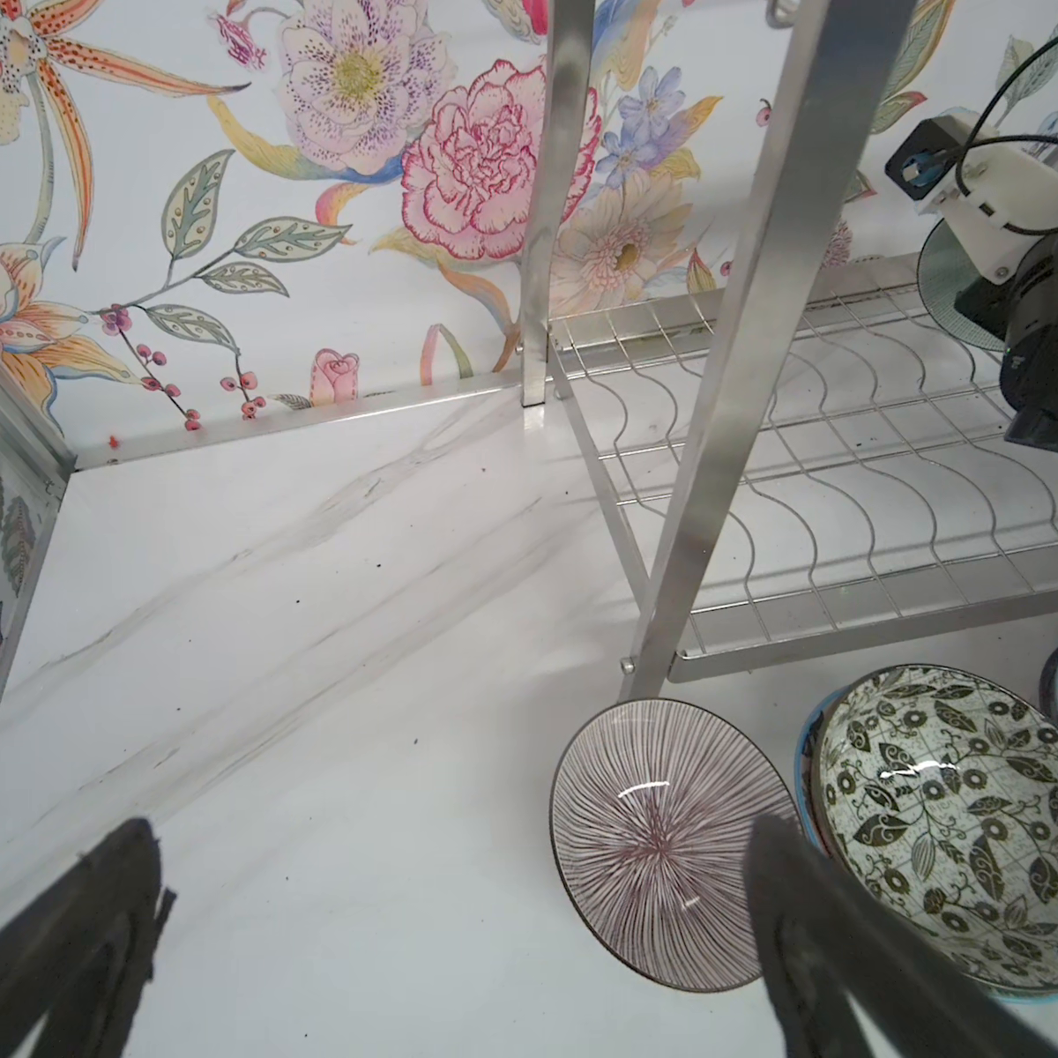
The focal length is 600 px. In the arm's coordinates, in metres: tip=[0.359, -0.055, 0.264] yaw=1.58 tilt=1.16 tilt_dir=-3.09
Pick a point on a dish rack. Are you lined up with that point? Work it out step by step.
Dish rack: pixel (758, 413)
Spot straight below the gripper: (502, 979)
Error right in the image ≈ 0.095 m
Error up in the image ≈ 0.120 m
Image right, in the arm's axes = (cos(yaw), sin(yaw)) = (cos(1.58), sin(1.58)) = (-0.009, 1.000)
Image up, in the arm's axes = (-sin(yaw), cos(yaw)) = (-1.000, -0.009)
Move = error right · image right + error up · image up = 0.095 · (-0.009, 1.000) + 0.120 · (-1.000, -0.009) = (-0.121, 0.094) m
Goal = tip + move = (0.359, -0.055) + (-0.121, 0.094) = (0.238, 0.039) m
Distance to move = √((-0.121)² + 0.094²) = 0.153 m
Lined up (within 0.02 m)? 0.153 ≥ 0.02, so no
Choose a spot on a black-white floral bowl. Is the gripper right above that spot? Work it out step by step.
Black-white floral bowl: pixel (964, 809)
Spot straight below the gripper: (502, 979)
Error right in the image ≈ 0.234 m
Error up in the image ≈ 0.058 m
Image right, in the arm's axes = (cos(yaw), sin(yaw)) = (cos(1.58), sin(1.58)) = (-0.009, 1.000)
Image up, in the arm's axes = (-sin(yaw), cos(yaw)) = (-1.000, -0.009)
Move = error right · image right + error up · image up = 0.234 · (-0.009, 1.000) + 0.058 · (-1.000, -0.009) = (-0.060, 0.233) m
Goal = tip + move = (0.359, -0.055) + (-0.060, 0.233) = (0.299, 0.178) m
Distance to move = √((-0.060)² + 0.233²) = 0.241 m
Lined up (within 0.02 m)? 0.241 ≥ 0.02, so no
